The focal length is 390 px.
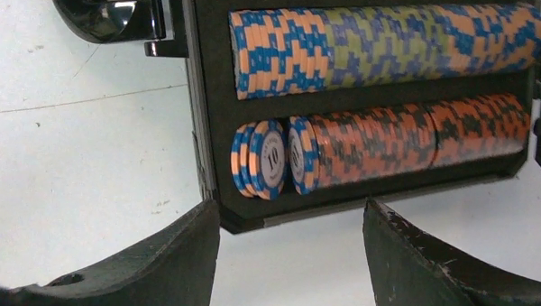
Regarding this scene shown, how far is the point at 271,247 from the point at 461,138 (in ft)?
0.457

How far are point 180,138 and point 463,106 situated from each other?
0.164m

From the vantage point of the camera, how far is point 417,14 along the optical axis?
188 millimetres

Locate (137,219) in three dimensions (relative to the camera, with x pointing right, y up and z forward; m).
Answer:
(-0.080, -0.040, 0.237)

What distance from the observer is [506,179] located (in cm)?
24.2

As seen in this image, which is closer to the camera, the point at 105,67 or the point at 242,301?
the point at 105,67

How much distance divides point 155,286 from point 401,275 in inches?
2.25

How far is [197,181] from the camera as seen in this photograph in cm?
24.2

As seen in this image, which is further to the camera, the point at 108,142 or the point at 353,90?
the point at 108,142

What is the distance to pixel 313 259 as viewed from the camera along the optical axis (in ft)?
0.906

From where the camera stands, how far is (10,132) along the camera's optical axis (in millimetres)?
210

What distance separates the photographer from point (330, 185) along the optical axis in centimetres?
19.9

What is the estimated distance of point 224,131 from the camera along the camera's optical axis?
186 millimetres

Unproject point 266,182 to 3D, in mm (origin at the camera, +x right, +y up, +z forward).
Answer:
(-2, -15, 189)

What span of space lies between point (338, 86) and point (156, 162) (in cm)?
11.6

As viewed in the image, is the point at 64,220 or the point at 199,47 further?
the point at 64,220

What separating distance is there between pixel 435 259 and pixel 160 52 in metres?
0.143

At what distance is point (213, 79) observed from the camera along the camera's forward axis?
0.180 meters

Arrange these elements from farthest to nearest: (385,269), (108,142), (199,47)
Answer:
(108,142) → (199,47) → (385,269)

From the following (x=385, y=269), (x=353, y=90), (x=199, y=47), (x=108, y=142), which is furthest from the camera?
(x=108, y=142)

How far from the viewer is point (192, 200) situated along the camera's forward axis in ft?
0.799

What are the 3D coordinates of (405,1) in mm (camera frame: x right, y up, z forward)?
(70, 78, 198)
